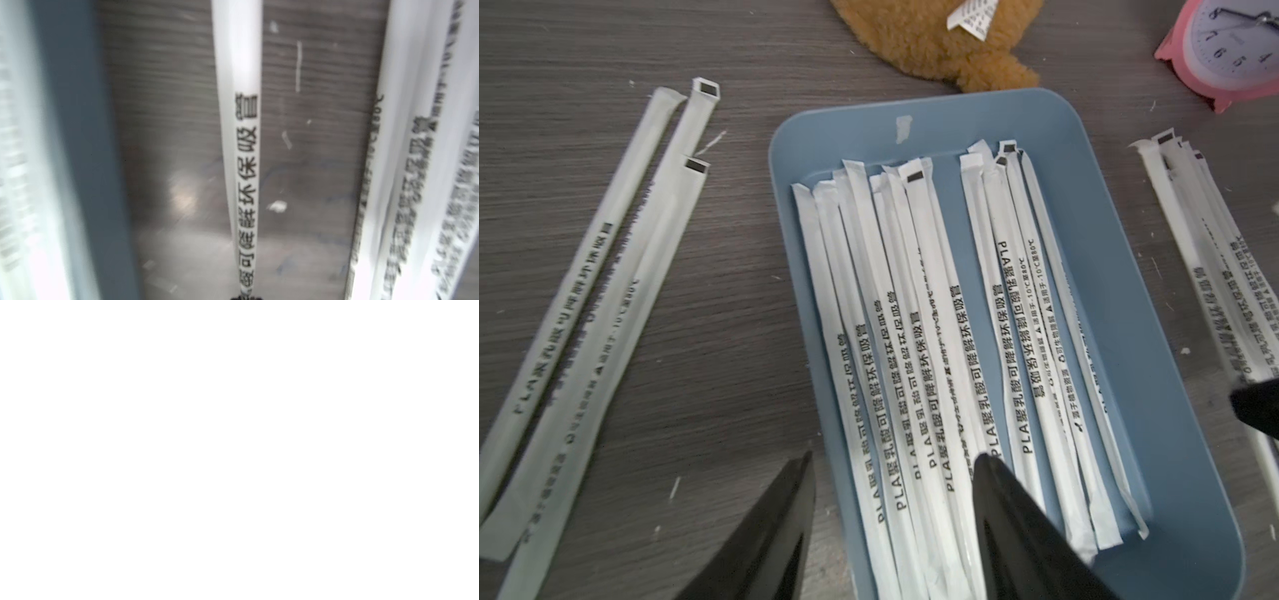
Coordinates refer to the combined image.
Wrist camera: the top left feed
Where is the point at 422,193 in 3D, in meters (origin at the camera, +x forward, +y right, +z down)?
(0.098, 0.080, 0.018)

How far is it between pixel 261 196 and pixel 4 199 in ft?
0.333

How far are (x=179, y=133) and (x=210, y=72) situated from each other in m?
0.025

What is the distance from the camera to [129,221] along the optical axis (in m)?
0.112

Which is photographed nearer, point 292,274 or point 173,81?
point 173,81

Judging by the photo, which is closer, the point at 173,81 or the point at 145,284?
the point at 173,81

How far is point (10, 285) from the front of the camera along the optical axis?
0.354 ft

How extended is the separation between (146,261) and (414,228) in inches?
5.07

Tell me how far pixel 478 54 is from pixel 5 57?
159 mm

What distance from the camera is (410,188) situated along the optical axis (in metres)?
0.099

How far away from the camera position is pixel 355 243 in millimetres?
109

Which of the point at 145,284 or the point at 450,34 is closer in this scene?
the point at 450,34

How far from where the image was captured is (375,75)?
0.088 meters

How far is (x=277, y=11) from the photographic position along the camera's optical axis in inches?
3.35

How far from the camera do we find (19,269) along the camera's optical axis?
0.355 ft

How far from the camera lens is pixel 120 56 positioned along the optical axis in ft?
0.303

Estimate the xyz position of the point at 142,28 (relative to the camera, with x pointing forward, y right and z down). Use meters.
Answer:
(0.089, -0.033, -0.039)
